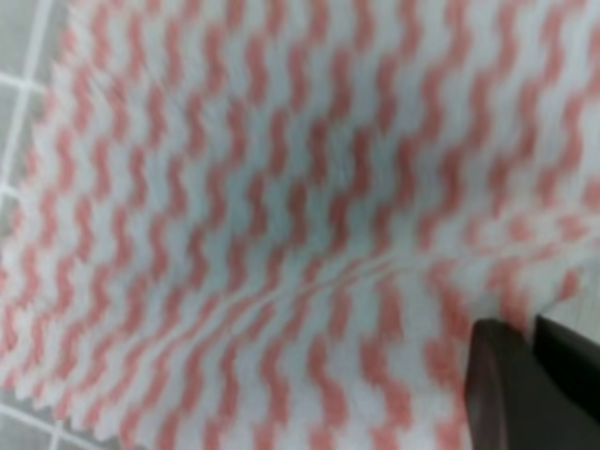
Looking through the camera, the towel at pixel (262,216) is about 0.178 meters away.
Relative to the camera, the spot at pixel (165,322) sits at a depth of 0.185 meters.
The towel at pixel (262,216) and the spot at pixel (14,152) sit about 0.106 meters from each other.
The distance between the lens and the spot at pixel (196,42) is 0.178 meters.
